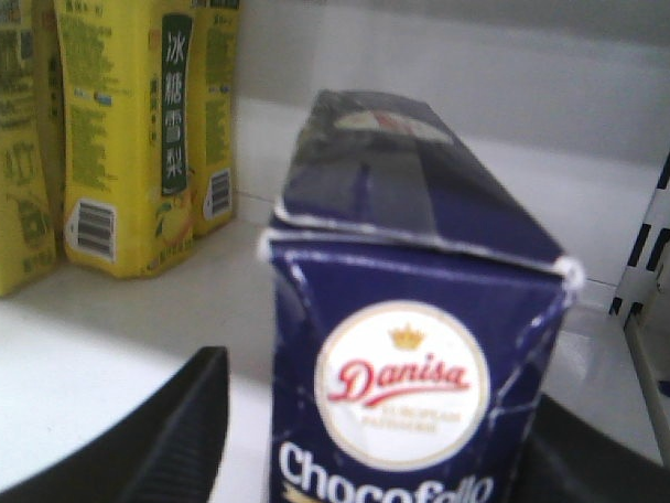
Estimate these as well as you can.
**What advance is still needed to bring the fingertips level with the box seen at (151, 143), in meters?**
Roughly 0.181 m

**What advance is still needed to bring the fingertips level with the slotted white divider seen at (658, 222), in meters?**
Roughly 0.199 m

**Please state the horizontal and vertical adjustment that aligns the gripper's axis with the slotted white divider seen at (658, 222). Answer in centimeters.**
18.9 cm to the right; 3.0 cm down

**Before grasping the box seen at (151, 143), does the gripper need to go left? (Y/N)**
Y

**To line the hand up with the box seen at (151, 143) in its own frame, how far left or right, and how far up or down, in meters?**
0.094 m to the left; 0.020 m up

